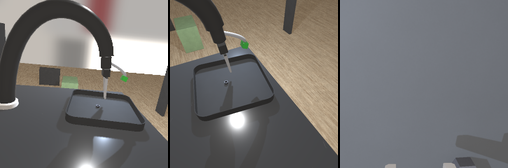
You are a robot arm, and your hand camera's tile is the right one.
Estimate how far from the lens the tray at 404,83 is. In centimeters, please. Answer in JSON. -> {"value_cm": 13.2}
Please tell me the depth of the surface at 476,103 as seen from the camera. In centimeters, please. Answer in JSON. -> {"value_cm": 14.5}
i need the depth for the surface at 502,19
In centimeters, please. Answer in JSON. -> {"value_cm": 13.0}
